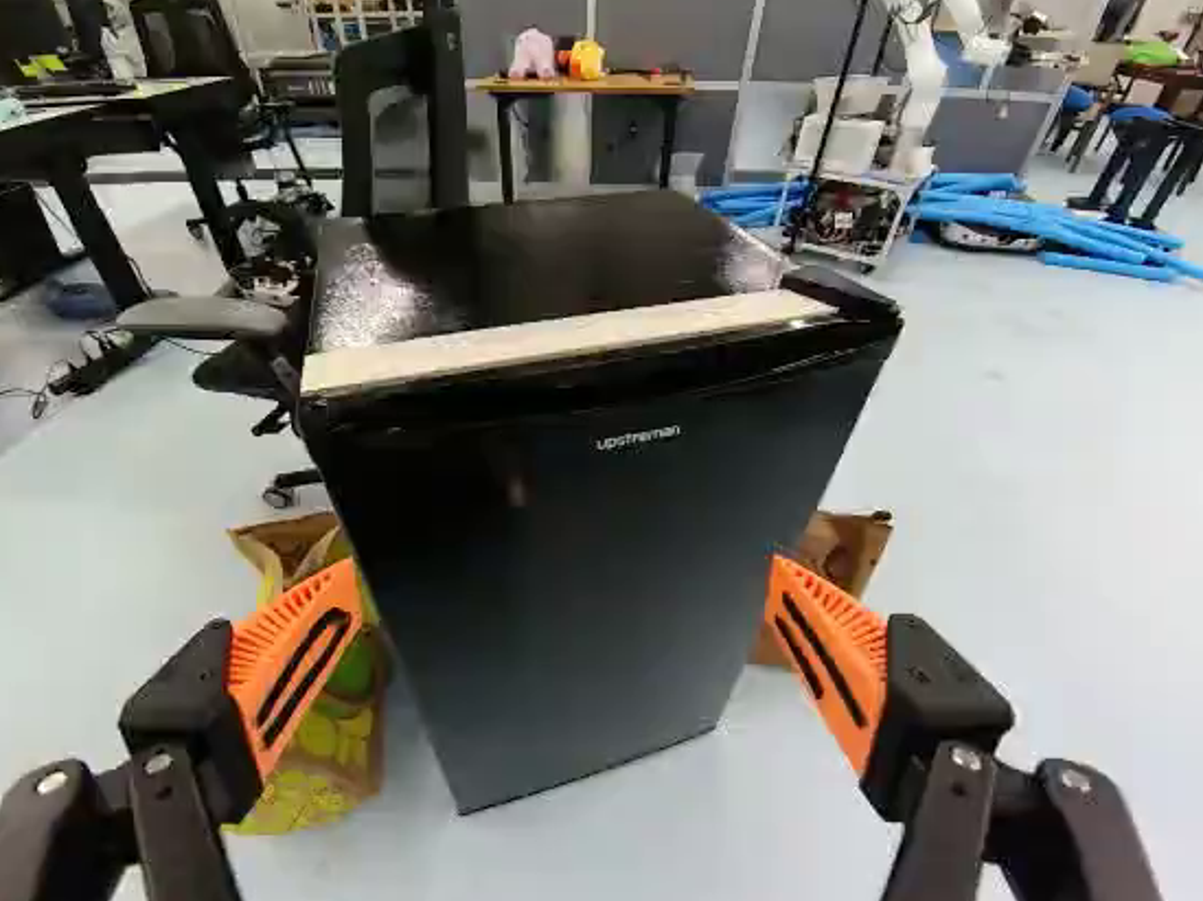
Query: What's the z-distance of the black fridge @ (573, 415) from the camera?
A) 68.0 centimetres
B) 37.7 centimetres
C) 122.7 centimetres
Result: B
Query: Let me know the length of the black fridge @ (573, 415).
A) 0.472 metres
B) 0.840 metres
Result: B
